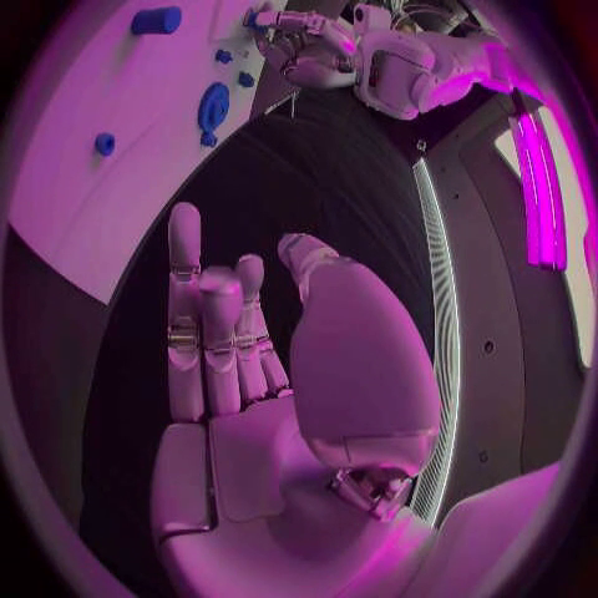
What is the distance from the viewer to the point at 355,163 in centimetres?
144.8

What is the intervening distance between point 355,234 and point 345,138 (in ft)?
3.60

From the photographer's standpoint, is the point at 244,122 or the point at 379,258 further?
the point at 379,258

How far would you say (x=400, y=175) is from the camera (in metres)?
1.96

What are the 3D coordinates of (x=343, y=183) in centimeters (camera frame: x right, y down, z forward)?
(40.9, -77.4, 125.7)

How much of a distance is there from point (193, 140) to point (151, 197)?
93 mm

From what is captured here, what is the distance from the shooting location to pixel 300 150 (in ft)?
3.66

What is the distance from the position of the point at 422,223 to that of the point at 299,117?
1993mm

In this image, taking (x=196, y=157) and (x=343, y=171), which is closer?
(x=196, y=157)

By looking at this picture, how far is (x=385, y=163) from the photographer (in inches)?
71.38

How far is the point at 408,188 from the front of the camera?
6.431 ft

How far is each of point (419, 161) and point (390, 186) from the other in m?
1.52

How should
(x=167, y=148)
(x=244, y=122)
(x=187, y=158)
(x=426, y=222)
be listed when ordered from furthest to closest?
(x=426, y=222), (x=244, y=122), (x=187, y=158), (x=167, y=148)

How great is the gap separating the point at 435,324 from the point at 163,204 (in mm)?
2303

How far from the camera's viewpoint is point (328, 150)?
50.74 inches

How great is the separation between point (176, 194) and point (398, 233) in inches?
72.65

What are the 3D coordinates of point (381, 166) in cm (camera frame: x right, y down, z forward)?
(111.7, -135.7, 173.3)

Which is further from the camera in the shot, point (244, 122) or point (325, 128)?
point (325, 128)

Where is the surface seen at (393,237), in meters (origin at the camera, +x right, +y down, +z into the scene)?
(0.957, -0.478, 1.432)

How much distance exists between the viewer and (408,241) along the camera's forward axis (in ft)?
5.16

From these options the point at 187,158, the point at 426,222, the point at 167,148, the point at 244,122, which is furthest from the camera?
the point at 426,222

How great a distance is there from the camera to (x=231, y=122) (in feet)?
0.80

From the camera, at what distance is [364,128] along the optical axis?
1.83m
